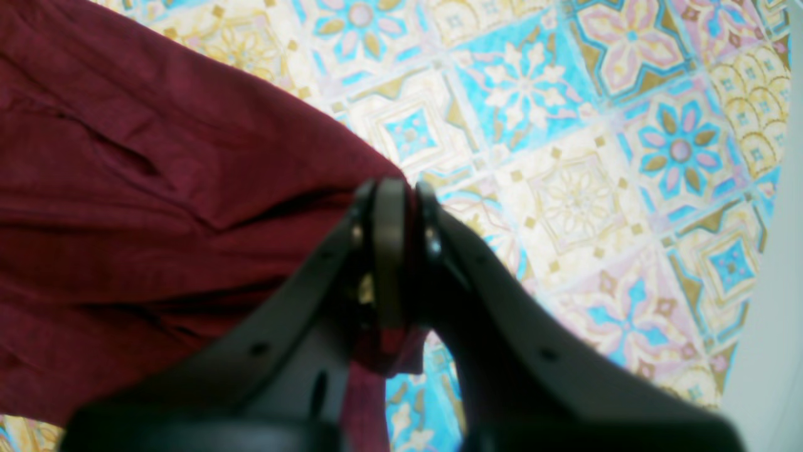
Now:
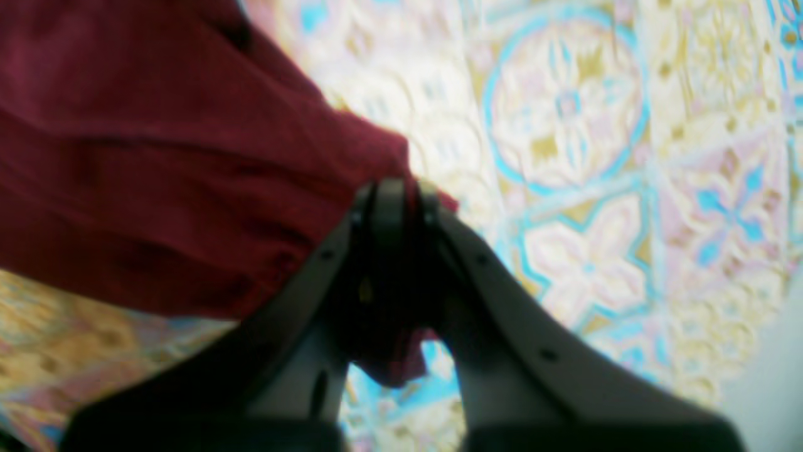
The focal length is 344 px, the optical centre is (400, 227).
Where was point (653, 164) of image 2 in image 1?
[544, 296]
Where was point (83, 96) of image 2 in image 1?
[124, 308]
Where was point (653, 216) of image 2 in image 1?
hidden
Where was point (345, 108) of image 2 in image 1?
hidden
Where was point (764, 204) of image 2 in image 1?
[654, 315]
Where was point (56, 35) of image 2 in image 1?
[112, 274]
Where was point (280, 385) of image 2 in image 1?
on the gripper
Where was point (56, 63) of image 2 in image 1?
[110, 291]
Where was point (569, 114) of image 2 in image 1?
hidden
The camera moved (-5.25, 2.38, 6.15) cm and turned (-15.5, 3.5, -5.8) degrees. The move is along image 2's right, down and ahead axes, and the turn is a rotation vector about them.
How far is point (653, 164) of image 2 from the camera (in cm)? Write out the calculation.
In image 1: (544, 296)
Lens distortion: small
Corrected for the turn = (544, 296) rotated by (15.5, -3.5, 5.8) degrees = (514, 214)
Disparity in x = 514 - 653 = -139 px
Pixels from centre = 514 - 400 = 114 px
Depth = (focal length * move right - pixels from centre * move ahead) / disparity = (344 * (-5.25) - 114 * 6.15) / (-139) = (-1806 - 701.1) / (-139) = -2507.1 / (-139) = 18.0 cm
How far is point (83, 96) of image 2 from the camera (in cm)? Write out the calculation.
In image 1: (124, 308)
Lens distortion: small
Corrected for the turn = (124, 308) rotated by (15.5, -3.5, 5.8) degrees = (90, 185)
Disparity in y = 185 - 96 = 89 px
Pixels from centre = 185 - 227 = -42 px
Depth = (focal length * move down - pixels from centre * move ahead) / disparity = (344 * 2.38 - (-42) * 6.15) / 89 = (818.72 - (-258.3)) / 89 = 1077.02 / 89 = 12.1 cm
